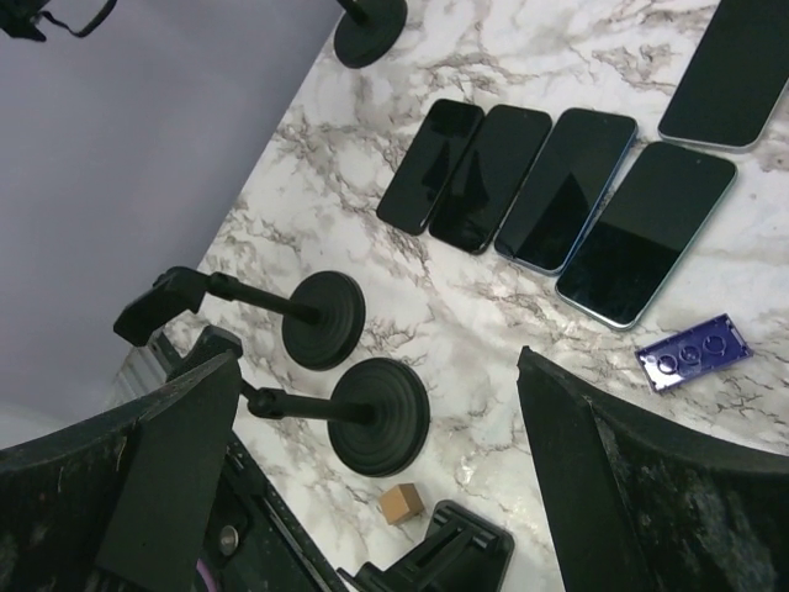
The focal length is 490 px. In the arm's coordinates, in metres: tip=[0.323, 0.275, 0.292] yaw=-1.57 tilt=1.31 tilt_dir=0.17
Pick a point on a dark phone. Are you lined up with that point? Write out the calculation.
Dark phone: at (450, 123)
Where the gripper would land if lowered straight down: (587, 437)
Gap right in the picture ≈ -0.085 m
Gap up in the picture ≈ 0.322 m
Picture right, in the arm's axes = (cos(yaw), sin(yaw)) = (cos(-1.57), sin(-1.57)) = (0.001, -1.000)
Picture up, in the arm's axes = (-sin(yaw), cos(yaw)) = (1.000, 0.001)
Move = gap right × picture right + gap up × picture up = -0.085 × (0.001, -1.000) + 0.322 × (1.000, 0.001) = (0.322, 0.085) m
Goal = tip + move = (0.323, 0.275) + (0.322, 0.085) = (0.645, 0.360) m
Length of the move = √(0.322² + 0.085²) = 0.333 m
Lined up (within 0.02 m)? 0.333 ≥ 0.02, so no
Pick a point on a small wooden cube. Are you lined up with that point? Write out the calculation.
Small wooden cube: at (401, 502)
Where the gripper would land if lowered straight down: (587, 437)
Gap right in the picture ≈ -0.154 m
Gap up in the picture ≈ -0.044 m
Picture right, in the arm's axes = (cos(yaw), sin(yaw)) = (cos(-1.57), sin(-1.57)) = (0.001, -1.000)
Picture up, in the arm's axes = (-sin(yaw), cos(yaw)) = (1.000, 0.001)
Move = gap right × picture right + gap up × picture up = -0.154 × (0.001, -1.000) + (-0.044) × (1.000, 0.001) = (-0.044, 0.154) m
Goal = tip + move = (0.323, 0.275) + (-0.044, 0.154) = (0.279, 0.429) m
Length of the move = √((-0.044)² + 0.154²) = 0.160 m
Lined up (within 0.02 m)? 0.160 ≥ 0.02, so no
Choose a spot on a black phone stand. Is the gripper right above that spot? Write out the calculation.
Black phone stand: at (464, 554)
Where the gripper would land if lowered straight down: (587, 437)
Gap right in the picture ≈ -0.092 m
Gap up in the picture ≈ -0.080 m
Picture right, in the arm's axes = (cos(yaw), sin(yaw)) = (cos(-1.57), sin(-1.57)) = (0.001, -1.000)
Picture up, in the arm's axes = (-sin(yaw), cos(yaw)) = (1.000, 0.001)
Move = gap right × picture right + gap up × picture up = -0.092 × (0.001, -1.000) + (-0.080) × (1.000, 0.001) = (-0.080, 0.092) m
Goal = tip + move = (0.323, 0.275) + (-0.080, 0.092) = (0.243, 0.367) m
Length of the move = √((-0.080)² + 0.092²) = 0.122 m
Lined up (within 0.02 m)? 0.122 ≥ 0.02, so no
